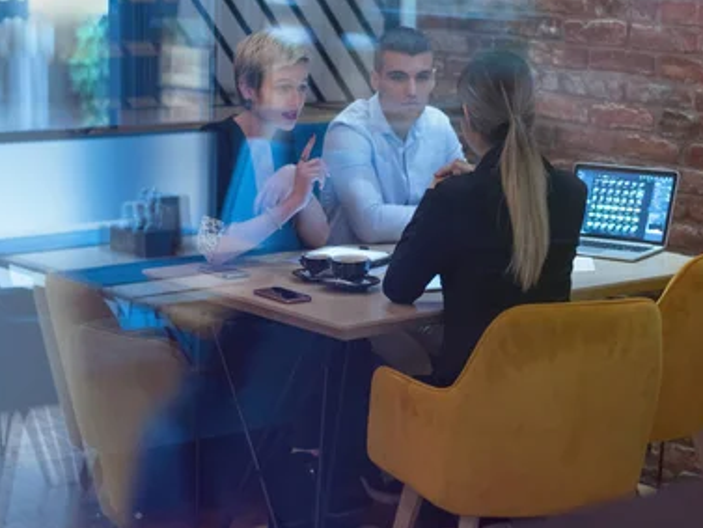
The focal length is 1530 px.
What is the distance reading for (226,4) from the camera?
301 cm

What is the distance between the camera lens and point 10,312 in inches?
115

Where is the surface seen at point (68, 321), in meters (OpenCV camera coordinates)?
(-0.56, 0.11, 3.04)

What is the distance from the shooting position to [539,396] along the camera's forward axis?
294 cm

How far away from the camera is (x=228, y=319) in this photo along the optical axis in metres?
3.49

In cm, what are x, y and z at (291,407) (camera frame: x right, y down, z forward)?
(-15, 35, 378)

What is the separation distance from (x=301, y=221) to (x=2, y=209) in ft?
3.27

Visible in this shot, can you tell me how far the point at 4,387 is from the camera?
2911mm

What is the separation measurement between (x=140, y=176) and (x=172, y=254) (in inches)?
12.7

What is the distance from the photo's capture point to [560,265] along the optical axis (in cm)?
322

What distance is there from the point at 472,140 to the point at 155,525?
3.93ft

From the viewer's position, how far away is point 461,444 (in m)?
2.96

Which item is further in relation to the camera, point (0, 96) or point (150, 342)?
point (150, 342)

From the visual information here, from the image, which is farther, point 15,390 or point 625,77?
point 625,77

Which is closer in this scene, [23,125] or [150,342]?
[23,125]

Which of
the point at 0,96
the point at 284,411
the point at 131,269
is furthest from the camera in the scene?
the point at 284,411

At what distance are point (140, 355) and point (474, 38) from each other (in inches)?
57.6

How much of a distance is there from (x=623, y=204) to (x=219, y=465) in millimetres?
1247

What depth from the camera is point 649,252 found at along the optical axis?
12.8 ft

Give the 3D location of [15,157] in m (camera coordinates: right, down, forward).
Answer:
(-0.58, -0.18, 2.65)

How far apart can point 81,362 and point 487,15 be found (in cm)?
174

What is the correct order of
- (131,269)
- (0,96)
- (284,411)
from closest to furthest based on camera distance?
(0,96) < (131,269) < (284,411)

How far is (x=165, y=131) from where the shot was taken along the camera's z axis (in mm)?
2933
